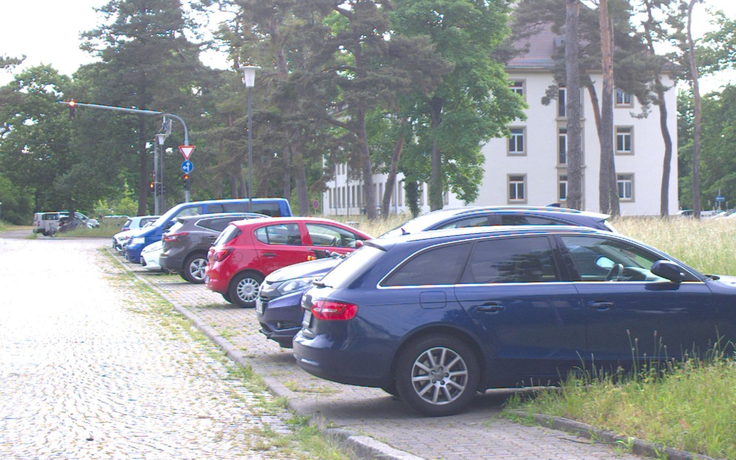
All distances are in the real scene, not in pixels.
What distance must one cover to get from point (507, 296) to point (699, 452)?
316 centimetres

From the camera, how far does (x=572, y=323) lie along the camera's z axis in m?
12.8

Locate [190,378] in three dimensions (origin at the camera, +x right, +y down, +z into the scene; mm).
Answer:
(-1736, 1437, 16214)

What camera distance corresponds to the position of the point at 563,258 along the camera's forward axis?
12.9 metres

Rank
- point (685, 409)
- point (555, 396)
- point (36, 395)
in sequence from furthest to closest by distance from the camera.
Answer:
point (36, 395)
point (555, 396)
point (685, 409)

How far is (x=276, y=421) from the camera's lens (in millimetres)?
13414

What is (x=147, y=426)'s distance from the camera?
41.9ft

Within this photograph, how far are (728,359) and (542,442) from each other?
140 centimetres

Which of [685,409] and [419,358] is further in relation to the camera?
[419,358]

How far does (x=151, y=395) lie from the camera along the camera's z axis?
1466 cm

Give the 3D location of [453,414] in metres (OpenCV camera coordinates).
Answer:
(0.66, 1.40, 12.68)

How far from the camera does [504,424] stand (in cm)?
1241

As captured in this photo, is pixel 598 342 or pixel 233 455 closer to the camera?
pixel 233 455

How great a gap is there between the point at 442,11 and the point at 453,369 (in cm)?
6813

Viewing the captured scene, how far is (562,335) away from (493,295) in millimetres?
617

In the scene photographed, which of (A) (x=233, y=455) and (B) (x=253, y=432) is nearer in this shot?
(A) (x=233, y=455)

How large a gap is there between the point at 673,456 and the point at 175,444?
367 centimetres

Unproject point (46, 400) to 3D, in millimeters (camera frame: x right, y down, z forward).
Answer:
(-2760, 1457, 14277)

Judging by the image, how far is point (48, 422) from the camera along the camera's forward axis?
12.9m

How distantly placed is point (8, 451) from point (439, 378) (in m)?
3.37

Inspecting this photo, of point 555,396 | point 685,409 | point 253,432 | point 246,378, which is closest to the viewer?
point 685,409

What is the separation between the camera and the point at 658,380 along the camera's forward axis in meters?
11.5

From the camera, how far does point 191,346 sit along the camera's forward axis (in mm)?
20329
